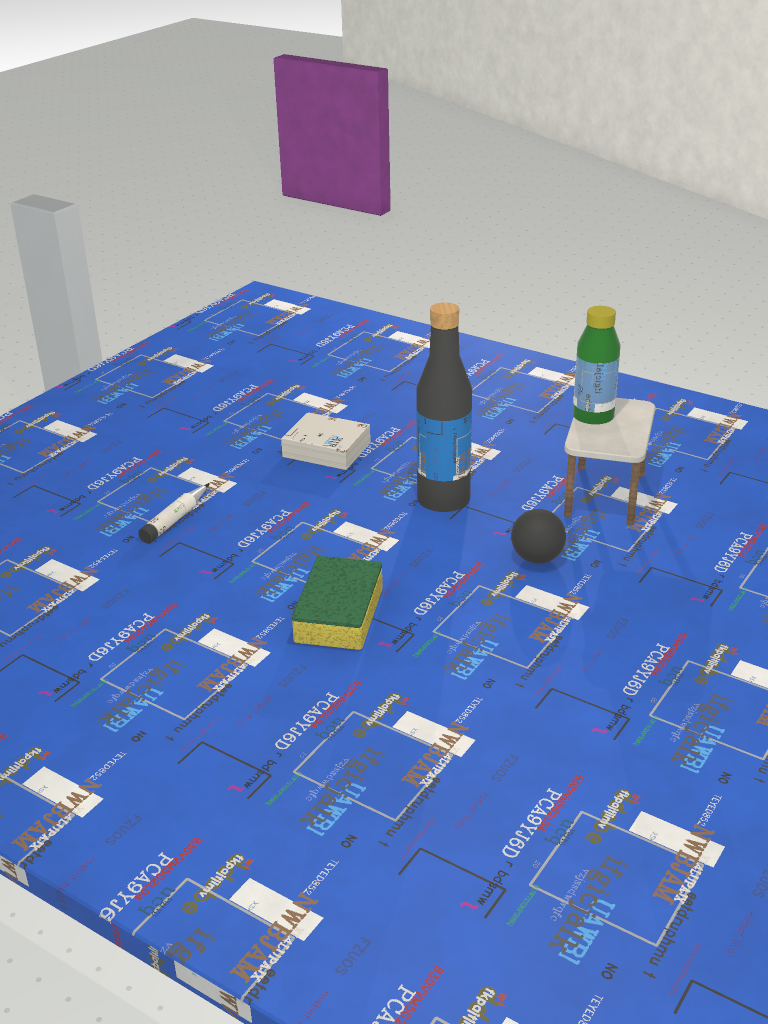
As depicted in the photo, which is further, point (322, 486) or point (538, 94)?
point (538, 94)

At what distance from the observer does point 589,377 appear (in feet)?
4.39

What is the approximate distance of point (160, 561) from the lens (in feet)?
4.34

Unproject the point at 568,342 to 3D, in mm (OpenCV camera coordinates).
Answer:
(501, -460, 3395)

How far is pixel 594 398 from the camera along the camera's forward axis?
1349mm

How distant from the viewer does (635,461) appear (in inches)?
51.52

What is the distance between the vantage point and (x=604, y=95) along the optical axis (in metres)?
4.65

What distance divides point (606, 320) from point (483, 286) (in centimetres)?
247.2

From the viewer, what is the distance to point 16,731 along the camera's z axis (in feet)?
3.62

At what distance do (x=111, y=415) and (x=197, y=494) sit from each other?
10.14 inches

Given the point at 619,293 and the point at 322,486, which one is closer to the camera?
the point at 322,486

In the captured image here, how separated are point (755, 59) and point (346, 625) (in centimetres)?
345.3

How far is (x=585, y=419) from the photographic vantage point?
4.484ft

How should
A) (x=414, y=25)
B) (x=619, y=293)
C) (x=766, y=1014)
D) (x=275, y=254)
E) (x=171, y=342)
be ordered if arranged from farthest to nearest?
(x=414, y=25) > (x=275, y=254) > (x=619, y=293) > (x=171, y=342) > (x=766, y=1014)

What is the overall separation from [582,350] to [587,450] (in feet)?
0.35

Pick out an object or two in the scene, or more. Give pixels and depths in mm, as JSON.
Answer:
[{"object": "marker", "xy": [170, 515], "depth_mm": 1368}, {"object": "box", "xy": [326, 440], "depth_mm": 1478}]

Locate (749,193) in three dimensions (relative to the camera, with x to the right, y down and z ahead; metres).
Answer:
(1.227, -1.069, 4.196)

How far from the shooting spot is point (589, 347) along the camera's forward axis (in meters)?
1.32
